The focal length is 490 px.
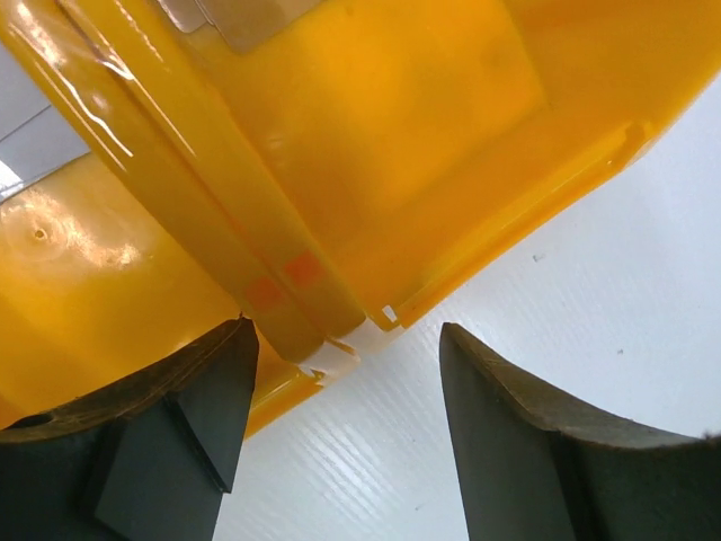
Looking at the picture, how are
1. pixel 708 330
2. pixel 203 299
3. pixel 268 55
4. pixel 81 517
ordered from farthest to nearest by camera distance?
1. pixel 708 330
2. pixel 203 299
3. pixel 268 55
4. pixel 81 517

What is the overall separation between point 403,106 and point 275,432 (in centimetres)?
13.7

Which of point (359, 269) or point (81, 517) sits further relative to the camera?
point (359, 269)

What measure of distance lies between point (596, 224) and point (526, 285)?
0.04 meters

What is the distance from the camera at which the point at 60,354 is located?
16.9 centimetres

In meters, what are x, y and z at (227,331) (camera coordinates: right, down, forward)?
(-0.035, 0.016, 0.128)

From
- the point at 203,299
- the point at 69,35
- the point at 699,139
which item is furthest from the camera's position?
the point at 699,139

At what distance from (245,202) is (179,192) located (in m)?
0.01

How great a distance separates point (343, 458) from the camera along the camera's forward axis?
0.21 meters

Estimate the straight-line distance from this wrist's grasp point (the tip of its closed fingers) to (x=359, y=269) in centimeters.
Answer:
2.8

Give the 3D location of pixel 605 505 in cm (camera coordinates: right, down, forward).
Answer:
(2.6, 2.5, 5.1)

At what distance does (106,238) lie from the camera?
0.16 m

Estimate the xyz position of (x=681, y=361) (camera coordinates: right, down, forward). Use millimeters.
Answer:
(164, 46, 247)

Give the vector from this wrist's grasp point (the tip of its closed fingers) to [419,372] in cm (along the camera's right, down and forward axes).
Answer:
(3.0, 2.6, 6.0)

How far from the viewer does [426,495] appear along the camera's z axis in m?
0.23

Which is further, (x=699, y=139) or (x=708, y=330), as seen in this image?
(x=708, y=330)

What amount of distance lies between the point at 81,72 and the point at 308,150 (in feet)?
0.28

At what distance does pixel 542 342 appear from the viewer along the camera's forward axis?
0.22 meters

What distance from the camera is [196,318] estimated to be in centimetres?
17.7

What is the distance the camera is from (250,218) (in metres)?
0.11

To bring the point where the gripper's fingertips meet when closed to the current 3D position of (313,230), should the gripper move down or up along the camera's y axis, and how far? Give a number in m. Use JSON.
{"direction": "up", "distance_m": 0.033}

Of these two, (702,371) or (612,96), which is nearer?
(612,96)

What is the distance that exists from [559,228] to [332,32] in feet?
0.39

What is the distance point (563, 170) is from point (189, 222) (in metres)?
0.12

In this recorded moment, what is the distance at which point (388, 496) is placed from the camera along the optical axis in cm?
22.8

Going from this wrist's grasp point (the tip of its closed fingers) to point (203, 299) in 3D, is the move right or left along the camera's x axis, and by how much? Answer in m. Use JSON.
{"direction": "left", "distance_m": 0.052}

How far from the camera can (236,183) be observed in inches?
4.15
